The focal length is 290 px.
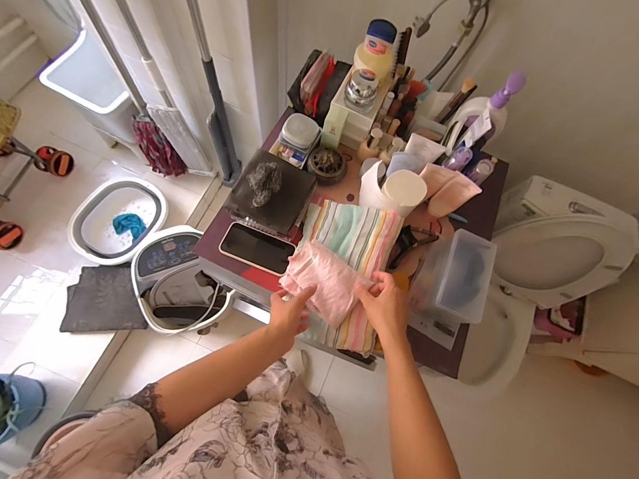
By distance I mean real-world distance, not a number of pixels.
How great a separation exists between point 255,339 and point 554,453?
78.27 inches

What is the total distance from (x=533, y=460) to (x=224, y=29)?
236.9 cm

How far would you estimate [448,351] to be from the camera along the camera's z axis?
1.922 feet

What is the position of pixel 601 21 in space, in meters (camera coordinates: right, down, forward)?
(0.655, -0.505, 0.682)

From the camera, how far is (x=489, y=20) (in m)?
0.67

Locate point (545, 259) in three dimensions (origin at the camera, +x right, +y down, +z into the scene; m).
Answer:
(0.682, 0.061, 0.886)

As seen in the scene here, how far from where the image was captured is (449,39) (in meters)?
0.71

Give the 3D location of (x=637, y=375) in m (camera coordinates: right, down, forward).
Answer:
(1.131, 0.485, 1.046)

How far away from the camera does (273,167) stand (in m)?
0.58

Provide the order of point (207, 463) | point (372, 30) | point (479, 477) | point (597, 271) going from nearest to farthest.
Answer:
point (207, 463) → point (372, 30) → point (597, 271) → point (479, 477)

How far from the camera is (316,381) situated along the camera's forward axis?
1.28 m

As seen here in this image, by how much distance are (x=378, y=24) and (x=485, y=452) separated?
2203mm

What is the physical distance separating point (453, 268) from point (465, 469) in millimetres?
1915

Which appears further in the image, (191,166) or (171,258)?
(191,166)

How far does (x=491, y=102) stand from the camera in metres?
0.60

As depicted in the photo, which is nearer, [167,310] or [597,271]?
[597,271]

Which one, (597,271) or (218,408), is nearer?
(218,408)

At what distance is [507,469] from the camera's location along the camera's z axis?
1.63 m

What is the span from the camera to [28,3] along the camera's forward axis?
1.25 m

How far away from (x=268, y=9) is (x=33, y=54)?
1.33 metres

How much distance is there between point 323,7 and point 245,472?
1.03 metres

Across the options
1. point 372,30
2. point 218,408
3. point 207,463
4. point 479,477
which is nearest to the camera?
point 207,463

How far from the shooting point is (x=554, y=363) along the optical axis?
1.58 m
